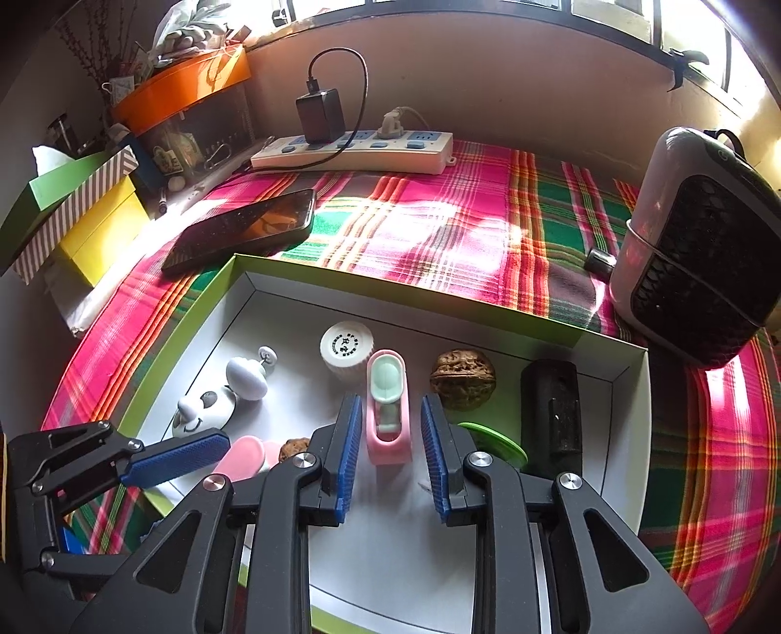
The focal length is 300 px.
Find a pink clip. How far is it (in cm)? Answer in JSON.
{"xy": [389, 445], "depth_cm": 11.2}
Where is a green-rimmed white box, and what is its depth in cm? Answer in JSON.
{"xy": [391, 568], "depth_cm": 9.7}
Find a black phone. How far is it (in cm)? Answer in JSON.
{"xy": [258, 227], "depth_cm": 23.4}
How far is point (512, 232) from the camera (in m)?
0.212
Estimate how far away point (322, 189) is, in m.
0.283
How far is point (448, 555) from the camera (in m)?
0.098
